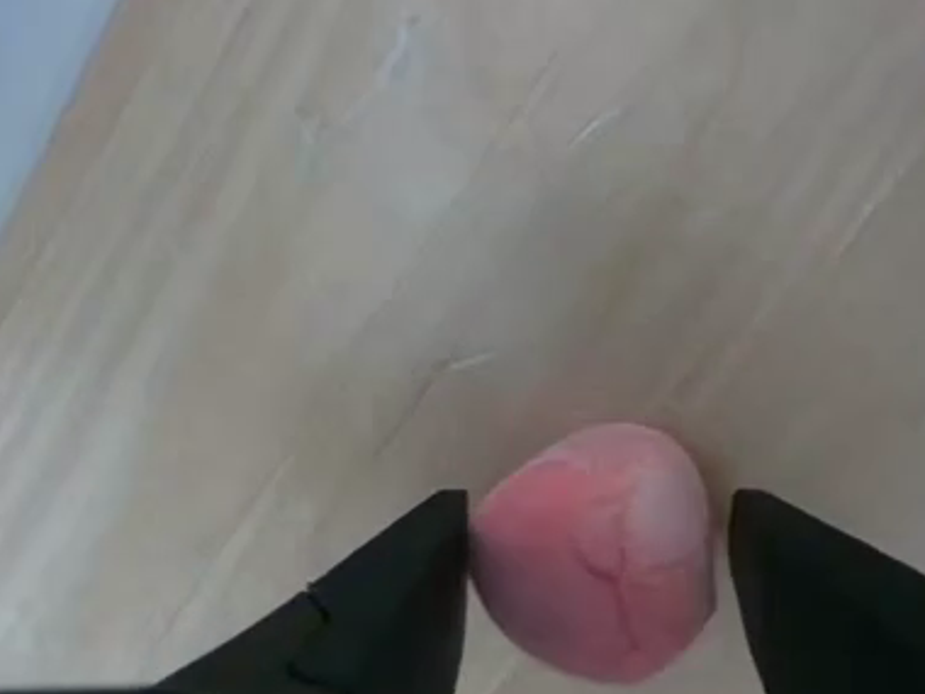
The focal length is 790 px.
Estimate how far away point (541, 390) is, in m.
0.112
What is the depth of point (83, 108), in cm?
11.2
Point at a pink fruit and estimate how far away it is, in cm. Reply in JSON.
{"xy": [590, 558], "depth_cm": 9.2}
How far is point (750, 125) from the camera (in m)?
0.104
